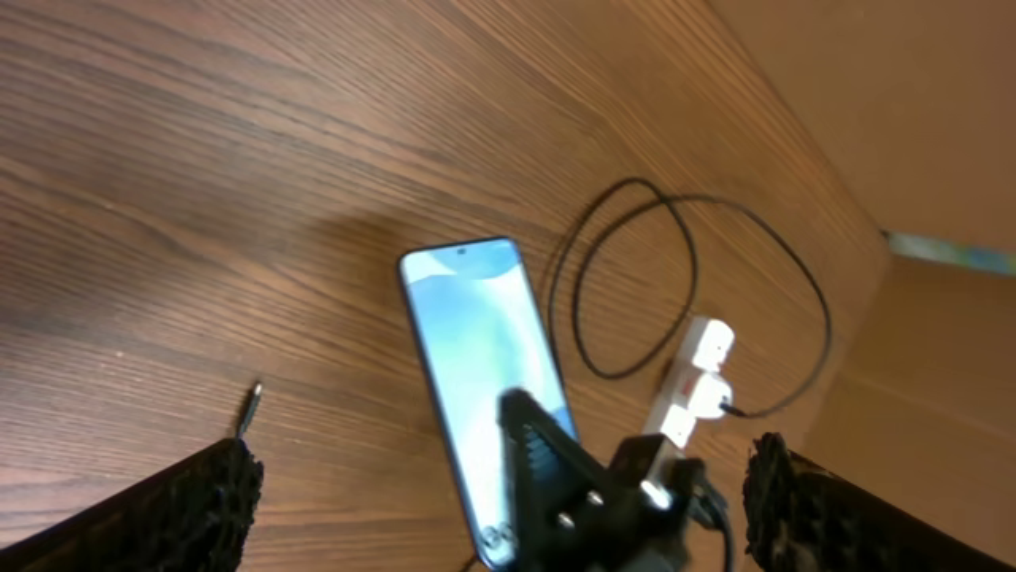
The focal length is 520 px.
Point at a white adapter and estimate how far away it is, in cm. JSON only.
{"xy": [696, 390], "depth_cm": 54.5}
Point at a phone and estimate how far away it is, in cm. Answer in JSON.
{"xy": [473, 315], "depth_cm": 27.0}
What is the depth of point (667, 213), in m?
0.528
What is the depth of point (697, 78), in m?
0.501
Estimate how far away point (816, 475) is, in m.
0.080
